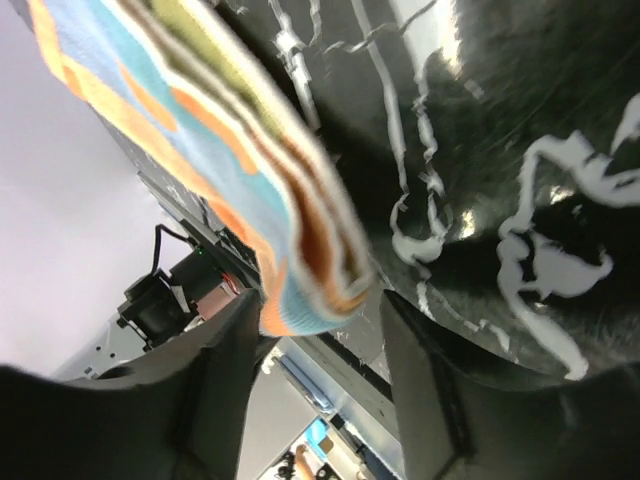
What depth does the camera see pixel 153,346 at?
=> about 506 mm
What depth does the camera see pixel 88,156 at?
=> about 680 mm
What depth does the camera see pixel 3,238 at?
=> about 656 mm
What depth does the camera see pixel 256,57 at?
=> about 123 mm
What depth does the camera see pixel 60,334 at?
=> about 777 mm
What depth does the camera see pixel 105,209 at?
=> about 743 mm
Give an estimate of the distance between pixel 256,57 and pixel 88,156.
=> about 687 mm
